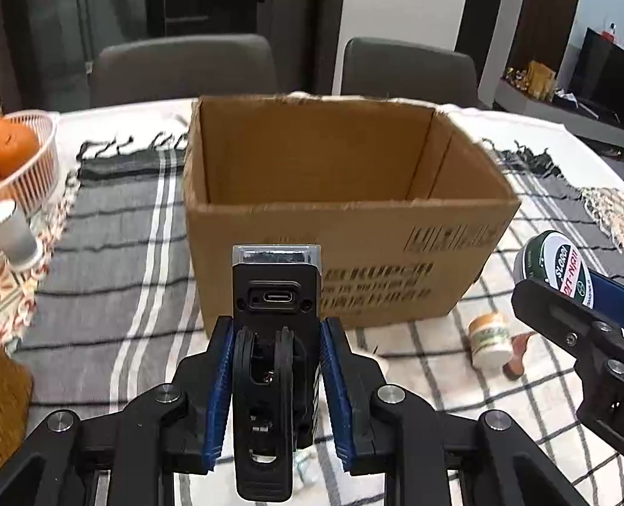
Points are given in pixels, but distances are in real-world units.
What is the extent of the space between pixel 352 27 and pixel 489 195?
4.403 ft

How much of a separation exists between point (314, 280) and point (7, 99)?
6.010 feet

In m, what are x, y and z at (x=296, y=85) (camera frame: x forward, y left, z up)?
(1.653, 0.066, 0.835)

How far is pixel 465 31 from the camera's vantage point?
2.653 m

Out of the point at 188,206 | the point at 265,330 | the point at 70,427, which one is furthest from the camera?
the point at 188,206

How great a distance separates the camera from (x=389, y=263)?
240mm

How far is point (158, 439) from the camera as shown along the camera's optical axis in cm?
6.1

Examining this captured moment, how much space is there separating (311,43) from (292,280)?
1.646 m

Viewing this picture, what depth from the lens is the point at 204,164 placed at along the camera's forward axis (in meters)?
0.312

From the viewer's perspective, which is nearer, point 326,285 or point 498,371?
point 326,285

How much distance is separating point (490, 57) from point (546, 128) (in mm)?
2296

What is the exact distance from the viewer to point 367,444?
6.8cm

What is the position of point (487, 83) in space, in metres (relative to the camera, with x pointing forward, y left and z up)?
(2.555, -1.537, 1.416)

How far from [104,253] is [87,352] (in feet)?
0.386

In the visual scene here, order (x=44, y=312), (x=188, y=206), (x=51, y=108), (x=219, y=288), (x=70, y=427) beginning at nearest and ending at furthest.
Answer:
1. (x=70, y=427)
2. (x=188, y=206)
3. (x=219, y=288)
4. (x=44, y=312)
5. (x=51, y=108)

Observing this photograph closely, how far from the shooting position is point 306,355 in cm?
10.3

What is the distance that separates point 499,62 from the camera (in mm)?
2338

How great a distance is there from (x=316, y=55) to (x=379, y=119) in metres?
1.301

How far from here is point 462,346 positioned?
314 millimetres

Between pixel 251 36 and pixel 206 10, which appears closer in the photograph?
pixel 251 36

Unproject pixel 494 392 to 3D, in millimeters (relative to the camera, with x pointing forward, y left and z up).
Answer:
(282, -170, -128)

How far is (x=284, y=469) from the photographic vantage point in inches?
3.53

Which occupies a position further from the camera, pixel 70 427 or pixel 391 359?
pixel 391 359
